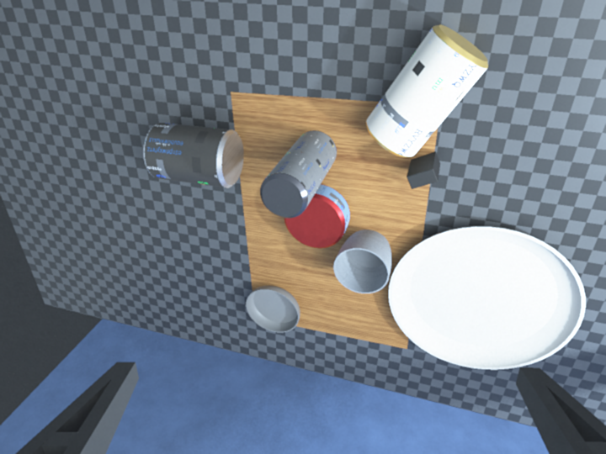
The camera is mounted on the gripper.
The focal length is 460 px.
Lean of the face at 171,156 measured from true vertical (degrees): 73
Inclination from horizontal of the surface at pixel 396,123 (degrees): 13
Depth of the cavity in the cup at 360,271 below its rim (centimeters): 5.0
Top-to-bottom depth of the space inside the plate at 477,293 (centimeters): 1.8
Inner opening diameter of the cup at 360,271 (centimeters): 6.9
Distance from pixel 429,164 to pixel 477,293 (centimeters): 21.7
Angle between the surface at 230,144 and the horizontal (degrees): 90
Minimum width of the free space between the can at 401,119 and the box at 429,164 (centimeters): 1.7
